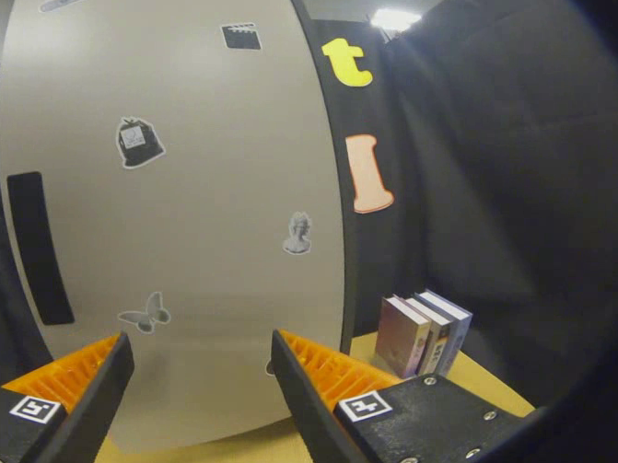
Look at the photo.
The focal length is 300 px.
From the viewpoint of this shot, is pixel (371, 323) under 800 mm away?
No.
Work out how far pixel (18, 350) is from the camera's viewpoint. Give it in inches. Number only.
24.4
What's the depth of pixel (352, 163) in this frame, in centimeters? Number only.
99.3
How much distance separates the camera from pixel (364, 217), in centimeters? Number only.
101.3
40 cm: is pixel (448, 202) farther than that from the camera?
Yes.
